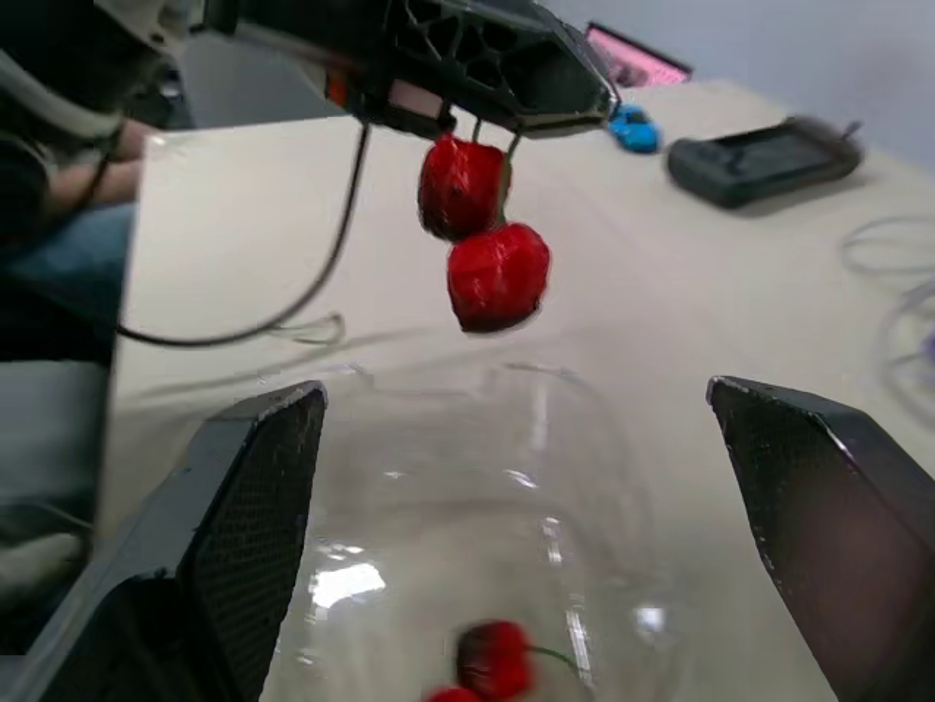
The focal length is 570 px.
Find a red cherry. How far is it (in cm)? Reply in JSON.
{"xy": [459, 183], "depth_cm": 14.0}
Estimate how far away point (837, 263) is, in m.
0.46
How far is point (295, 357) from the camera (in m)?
0.35
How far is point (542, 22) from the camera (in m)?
0.12
